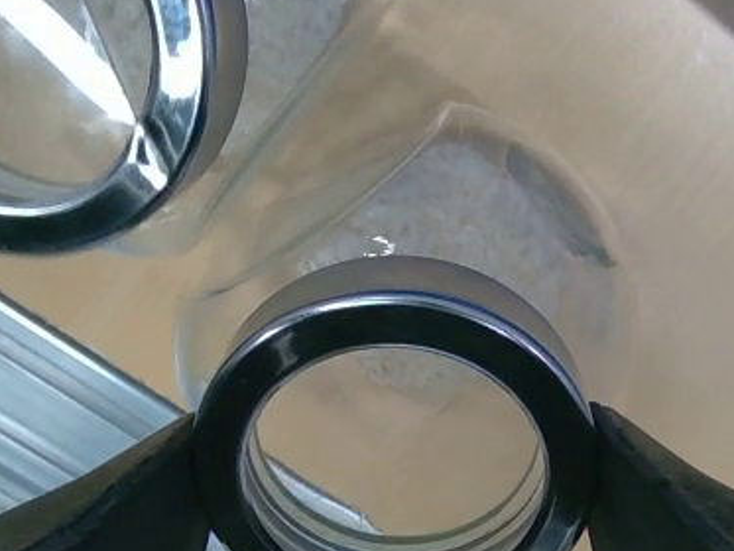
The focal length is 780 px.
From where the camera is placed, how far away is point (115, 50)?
22.1 centimetres

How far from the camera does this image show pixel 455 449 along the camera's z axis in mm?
254

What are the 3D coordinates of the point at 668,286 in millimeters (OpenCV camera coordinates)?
(89, 3, 225)

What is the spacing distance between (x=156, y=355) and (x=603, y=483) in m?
0.170

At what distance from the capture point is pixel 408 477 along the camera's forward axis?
260 mm

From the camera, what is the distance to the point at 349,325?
0.123 meters

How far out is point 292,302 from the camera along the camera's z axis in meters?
0.128

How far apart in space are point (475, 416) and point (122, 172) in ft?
0.517

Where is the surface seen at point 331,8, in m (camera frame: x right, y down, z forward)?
(-0.009, -0.069, 0.210)

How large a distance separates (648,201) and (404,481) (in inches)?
4.77

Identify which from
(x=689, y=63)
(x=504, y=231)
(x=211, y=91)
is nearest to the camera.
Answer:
(x=211, y=91)

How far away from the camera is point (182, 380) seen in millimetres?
257

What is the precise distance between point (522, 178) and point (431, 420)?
0.276 ft

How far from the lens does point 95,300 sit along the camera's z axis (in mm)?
250

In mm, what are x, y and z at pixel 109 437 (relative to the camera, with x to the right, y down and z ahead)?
(-87, 56, 268)

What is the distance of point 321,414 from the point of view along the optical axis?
0.837 ft

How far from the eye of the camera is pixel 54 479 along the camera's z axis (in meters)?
0.278

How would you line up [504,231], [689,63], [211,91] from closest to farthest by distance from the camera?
1. [211,91]
2. [689,63]
3. [504,231]

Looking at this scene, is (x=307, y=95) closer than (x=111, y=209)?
No

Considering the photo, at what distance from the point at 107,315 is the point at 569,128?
152 mm

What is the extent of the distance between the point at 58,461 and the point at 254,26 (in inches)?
6.47

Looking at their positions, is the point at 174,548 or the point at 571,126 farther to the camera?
the point at 571,126

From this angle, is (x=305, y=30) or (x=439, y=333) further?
(x=305, y=30)
